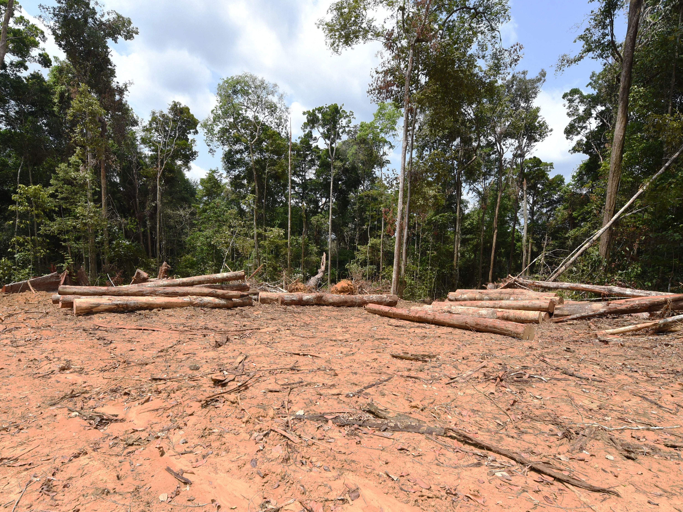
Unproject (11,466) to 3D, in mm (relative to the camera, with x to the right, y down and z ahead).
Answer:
(-2315, 1483, 2092)

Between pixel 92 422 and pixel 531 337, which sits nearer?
pixel 92 422

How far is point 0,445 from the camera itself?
2307 mm

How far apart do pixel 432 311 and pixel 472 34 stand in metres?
10.9

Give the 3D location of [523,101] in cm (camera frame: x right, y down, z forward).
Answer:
(1234, -1049, 2019)

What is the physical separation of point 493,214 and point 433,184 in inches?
609

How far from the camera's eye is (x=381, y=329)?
22.3 feet

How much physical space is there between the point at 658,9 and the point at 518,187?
444 inches

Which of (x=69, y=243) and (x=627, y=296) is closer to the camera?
(x=627, y=296)

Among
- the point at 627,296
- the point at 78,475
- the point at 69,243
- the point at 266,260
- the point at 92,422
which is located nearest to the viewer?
the point at 78,475

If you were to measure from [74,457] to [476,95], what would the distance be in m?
15.4

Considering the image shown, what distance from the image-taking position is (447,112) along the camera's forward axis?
500 inches

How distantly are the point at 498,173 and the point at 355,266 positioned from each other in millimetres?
13847

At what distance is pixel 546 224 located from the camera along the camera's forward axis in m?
25.8

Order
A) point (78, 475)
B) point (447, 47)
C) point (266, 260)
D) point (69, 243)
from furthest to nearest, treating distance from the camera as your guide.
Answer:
point (266, 260), point (69, 243), point (447, 47), point (78, 475)

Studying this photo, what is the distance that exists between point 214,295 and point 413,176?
9.33 m

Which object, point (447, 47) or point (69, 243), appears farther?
point (69, 243)

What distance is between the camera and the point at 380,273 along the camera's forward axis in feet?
64.5

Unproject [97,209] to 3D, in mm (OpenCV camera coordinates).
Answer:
(-12258, -2353, 14961)

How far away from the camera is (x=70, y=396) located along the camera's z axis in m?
3.15

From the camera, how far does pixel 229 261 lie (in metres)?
22.1

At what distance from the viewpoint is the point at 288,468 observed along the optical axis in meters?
2.18

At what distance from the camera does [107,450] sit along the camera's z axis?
2336 mm
